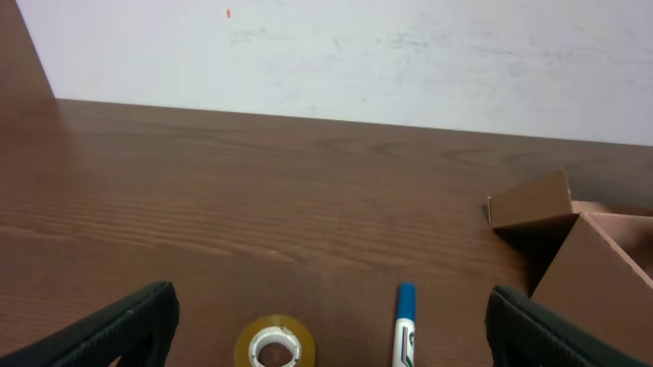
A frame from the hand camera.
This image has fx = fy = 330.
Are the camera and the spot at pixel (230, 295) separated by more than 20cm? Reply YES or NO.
YES

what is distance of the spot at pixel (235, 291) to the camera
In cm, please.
28.6cm

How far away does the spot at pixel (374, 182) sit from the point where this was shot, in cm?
43.9cm

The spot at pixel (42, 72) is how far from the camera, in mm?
599mm

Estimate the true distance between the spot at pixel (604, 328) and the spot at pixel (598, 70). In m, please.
0.481m

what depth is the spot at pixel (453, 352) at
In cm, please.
24.9cm

